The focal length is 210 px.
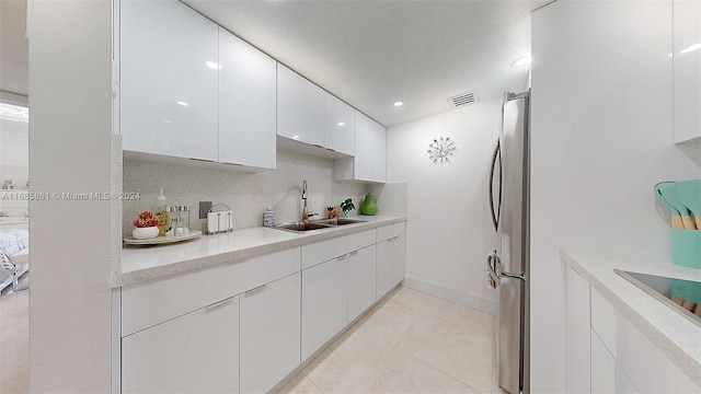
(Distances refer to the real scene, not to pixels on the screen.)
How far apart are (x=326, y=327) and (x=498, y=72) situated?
7.71 feet

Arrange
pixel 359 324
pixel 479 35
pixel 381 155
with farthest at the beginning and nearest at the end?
1. pixel 381 155
2. pixel 359 324
3. pixel 479 35

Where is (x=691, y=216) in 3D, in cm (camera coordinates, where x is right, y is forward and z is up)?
(127, 79, -7)

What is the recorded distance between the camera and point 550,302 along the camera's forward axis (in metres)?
1.12

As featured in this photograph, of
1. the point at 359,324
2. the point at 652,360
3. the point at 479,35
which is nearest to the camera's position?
the point at 652,360

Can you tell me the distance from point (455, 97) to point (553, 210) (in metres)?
1.43

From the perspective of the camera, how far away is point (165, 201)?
1292 mm

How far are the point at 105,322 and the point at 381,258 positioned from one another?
1909 millimetres

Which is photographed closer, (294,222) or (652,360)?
(652,360)

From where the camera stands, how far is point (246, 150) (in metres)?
1.36

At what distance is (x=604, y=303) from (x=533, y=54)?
1226mm

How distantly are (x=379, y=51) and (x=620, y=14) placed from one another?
1159 millimetres

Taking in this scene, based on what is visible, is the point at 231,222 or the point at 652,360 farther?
the point at 231,222

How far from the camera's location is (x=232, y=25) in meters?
1.25

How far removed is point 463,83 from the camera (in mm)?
1844

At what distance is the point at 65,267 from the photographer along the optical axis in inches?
22.0

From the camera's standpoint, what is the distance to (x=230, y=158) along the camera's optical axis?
4.25 ft

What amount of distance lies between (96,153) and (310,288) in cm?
117

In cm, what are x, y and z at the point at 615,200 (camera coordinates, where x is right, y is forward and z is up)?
(122, 98, -2)

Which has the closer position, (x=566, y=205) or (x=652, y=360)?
(x=652, y=360)

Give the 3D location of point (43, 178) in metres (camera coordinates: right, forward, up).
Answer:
(-0.76, 0.53, 0.04)

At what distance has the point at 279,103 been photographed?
60.9 inches

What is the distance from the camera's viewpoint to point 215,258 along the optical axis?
93 cm
